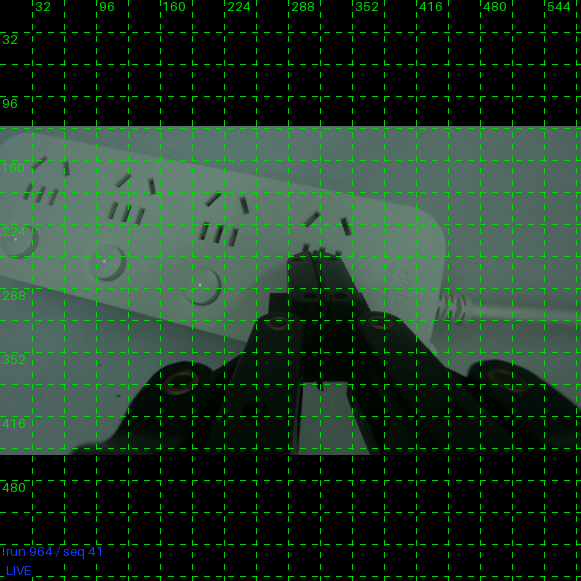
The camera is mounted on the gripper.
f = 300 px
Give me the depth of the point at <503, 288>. It's 140mm away.
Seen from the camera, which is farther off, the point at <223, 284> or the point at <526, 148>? The point at <526, 148> sits farther back.
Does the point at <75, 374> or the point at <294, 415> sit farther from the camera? The point at <75, 374> is further.
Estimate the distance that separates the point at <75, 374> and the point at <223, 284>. 97mm
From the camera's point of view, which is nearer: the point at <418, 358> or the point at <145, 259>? The point at <418, 358> is nearer the lens.
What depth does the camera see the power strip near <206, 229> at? 129mm or so.
